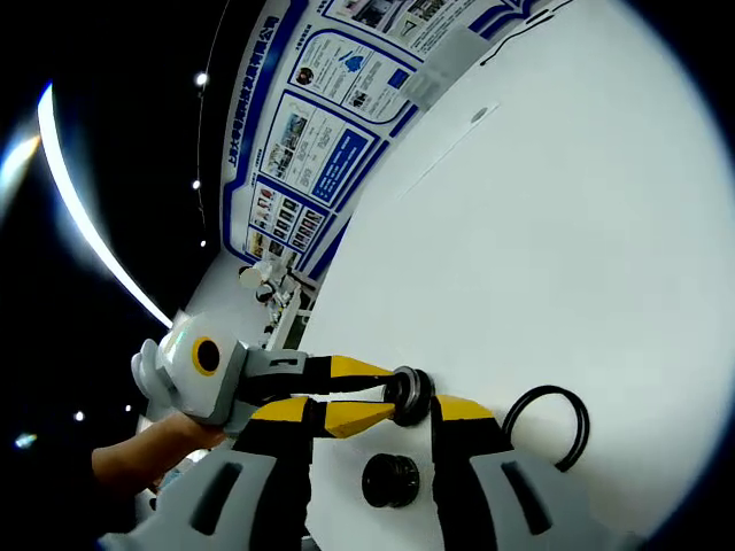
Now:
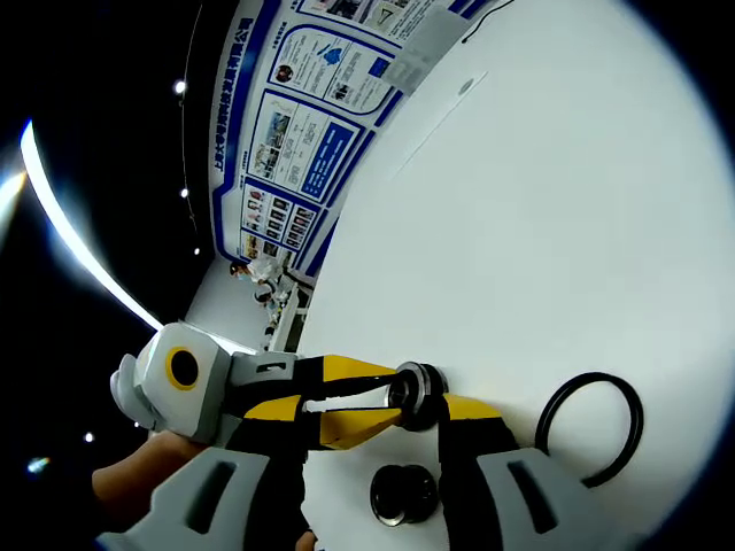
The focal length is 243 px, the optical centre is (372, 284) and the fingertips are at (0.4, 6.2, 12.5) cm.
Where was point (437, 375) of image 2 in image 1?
[426, 379]
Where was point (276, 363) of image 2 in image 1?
[288, 359]
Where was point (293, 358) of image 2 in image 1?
[304, 356]
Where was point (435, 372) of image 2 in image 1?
[425, 376]
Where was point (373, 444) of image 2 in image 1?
[368, 434]
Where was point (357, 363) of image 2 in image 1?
[360, 363]
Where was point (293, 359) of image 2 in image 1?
[304, 357]
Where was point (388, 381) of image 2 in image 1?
[385, 381]
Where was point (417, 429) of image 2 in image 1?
[406, 424]
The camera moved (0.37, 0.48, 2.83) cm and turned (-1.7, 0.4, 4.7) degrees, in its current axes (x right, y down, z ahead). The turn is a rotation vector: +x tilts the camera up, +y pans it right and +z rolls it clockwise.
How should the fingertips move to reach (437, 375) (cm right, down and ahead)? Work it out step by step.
Match in image 1: (426, 379)
Lens distortion: small
Corrected for the turn = (426, 379) rotated by (1.7, -0.4, -4.7) degrees = (431, 366)
Parallax in y = 366 − 375 = -9 px, too small to triangulate
Estimated depth ≈ 13.1 cm
Right of the camera ≈ 3.8 cm
Down from the camera ≈ 5.3 cm
From the fingertips = (right, down, depth) − fingertips = (3.8, 5.3, 13.1) − (0.4, 6.2, 12.5) = (3.4, -0.9, 0.6) cm
Between the fingers? maybe
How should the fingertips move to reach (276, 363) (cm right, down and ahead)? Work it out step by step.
Match in image 1: (288, 359)
Lens distortion: too large to triangulate
Estimated depth ≈ 15.9 cm
Right of the camera ≈ -6.9 cm
Down from the camera ≈ 5.7 cm
From the fingertips = (right, down, depth) − fingertips = (-6.9, 5.7, 15.9) − (0.4, 6.2, 12.5) = (-7.3, -0.5, 3.4) cm
Between the fingers? no
